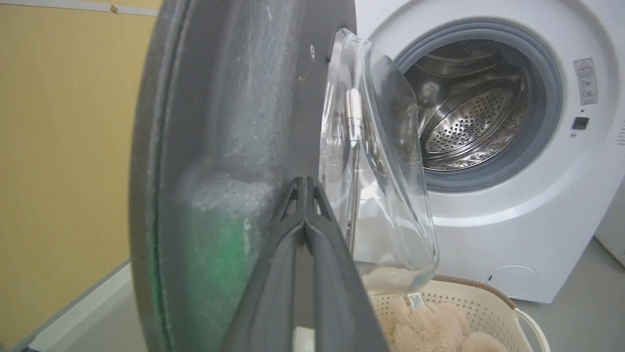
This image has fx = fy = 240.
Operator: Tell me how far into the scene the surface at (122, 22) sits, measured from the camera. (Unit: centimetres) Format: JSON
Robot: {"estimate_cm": 62.2}
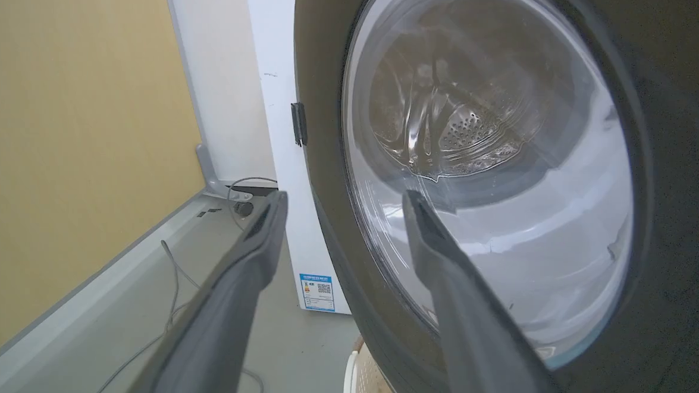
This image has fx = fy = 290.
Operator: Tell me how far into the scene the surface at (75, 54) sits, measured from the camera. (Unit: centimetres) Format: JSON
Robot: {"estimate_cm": 63.8}
